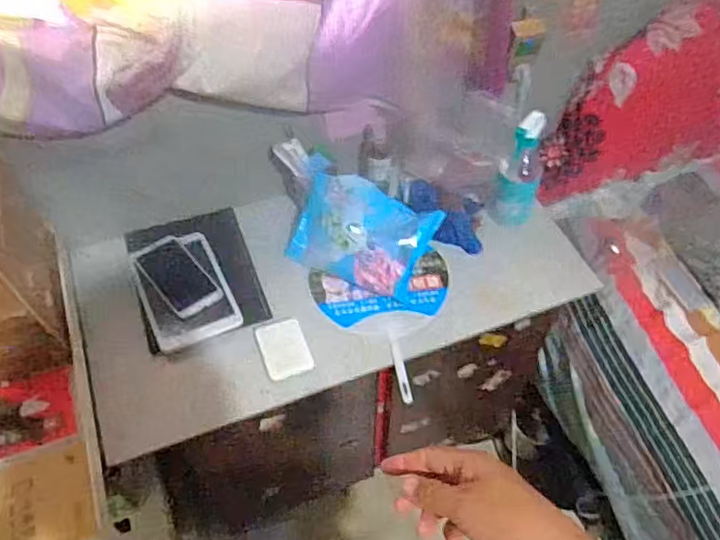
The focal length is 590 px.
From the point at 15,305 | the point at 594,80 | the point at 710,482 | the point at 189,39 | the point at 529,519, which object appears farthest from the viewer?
the point at 594,80

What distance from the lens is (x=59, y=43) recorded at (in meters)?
0.823

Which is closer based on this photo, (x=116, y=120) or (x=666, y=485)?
(x=116, y=120)

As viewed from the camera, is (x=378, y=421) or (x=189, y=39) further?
(x=378, y=421)

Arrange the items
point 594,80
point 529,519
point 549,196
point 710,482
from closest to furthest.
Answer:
point 529,519 < point 710,482 < point 594,80 < point 549,196

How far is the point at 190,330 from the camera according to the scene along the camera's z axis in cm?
91.4

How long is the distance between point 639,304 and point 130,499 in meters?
1.045

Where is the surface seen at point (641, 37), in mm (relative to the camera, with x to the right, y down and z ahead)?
(545, -446, 1132)

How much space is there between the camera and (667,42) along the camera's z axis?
1.115m

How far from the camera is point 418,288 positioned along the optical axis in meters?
0.986

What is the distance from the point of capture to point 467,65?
1022 mm

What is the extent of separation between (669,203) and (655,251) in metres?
0.170

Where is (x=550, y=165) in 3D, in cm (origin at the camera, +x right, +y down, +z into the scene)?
(41.8, -22.4, 127.5)

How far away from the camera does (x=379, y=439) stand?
1.151m

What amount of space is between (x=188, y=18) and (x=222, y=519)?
3.444 ft

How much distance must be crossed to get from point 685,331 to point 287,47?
911mm

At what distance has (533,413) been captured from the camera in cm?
137.1

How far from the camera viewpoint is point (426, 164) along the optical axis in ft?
3.415

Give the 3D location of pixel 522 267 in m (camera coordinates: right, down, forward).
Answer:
(0.290, -0.003, 1.025)

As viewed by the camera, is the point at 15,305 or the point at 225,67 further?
the point at 225,67

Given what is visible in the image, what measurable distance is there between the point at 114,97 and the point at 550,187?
0.875m

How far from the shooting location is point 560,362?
119.7 centimetres

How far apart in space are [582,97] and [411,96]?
0.419 m
